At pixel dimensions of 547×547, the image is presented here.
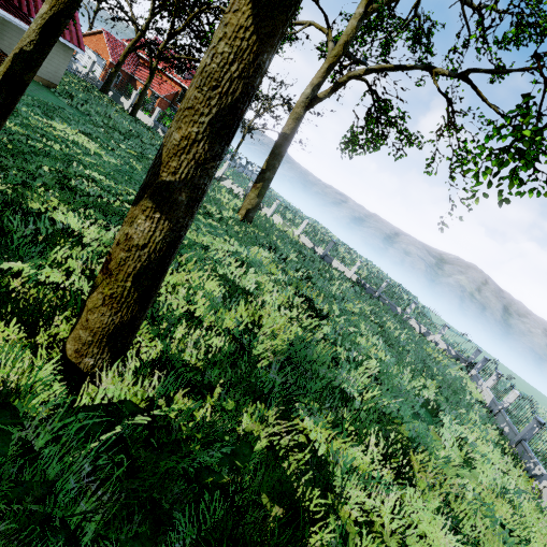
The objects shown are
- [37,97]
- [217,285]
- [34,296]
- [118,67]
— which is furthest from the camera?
[118,67]

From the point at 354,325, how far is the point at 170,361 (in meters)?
13.0

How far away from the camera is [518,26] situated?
83.3 ft

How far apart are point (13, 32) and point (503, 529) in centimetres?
3309

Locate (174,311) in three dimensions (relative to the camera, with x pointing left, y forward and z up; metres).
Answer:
(2.43, 8.83, -0.94)

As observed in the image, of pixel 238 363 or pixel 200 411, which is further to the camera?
pixel 238 363

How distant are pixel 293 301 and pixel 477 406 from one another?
14697 millimetres

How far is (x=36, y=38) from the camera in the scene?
9.63 m

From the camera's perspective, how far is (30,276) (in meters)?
7.03

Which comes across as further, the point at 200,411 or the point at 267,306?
the point at 267,306

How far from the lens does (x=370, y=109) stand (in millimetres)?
25727

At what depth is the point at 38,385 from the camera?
547 cm

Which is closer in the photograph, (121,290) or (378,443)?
(121,290)

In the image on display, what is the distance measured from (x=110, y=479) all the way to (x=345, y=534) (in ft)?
13.7

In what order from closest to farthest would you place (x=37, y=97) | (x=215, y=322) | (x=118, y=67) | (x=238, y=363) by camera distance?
(x=238, y=363) < (x=215, y=322) < (x=37, y=97) < (x=118, y=67)

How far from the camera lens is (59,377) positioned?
553 centimetres

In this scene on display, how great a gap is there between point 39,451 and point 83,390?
1.30 meters

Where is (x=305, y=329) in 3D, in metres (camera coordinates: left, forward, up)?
(-1.31, 13.45, -2.19)

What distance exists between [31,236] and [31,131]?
31.1ft

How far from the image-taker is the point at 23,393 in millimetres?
5202

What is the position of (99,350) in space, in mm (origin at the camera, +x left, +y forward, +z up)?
(2806, 5878, -1259)

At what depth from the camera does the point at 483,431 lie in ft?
50.6

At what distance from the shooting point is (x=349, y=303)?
69.0 ft
